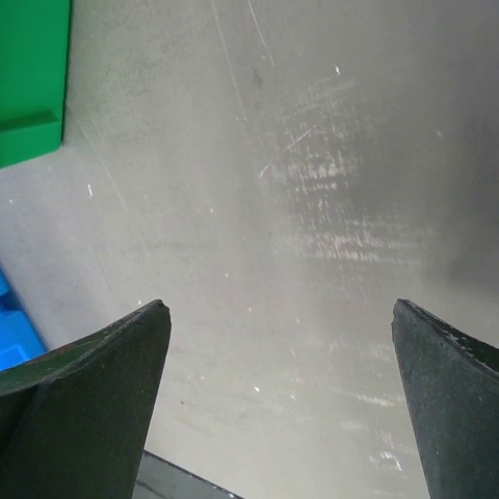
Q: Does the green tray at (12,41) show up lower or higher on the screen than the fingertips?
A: higher
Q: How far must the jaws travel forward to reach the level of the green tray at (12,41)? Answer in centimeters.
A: 12.1
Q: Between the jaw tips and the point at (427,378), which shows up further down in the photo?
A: the point at (427,378)
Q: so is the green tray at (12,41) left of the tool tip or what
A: yes
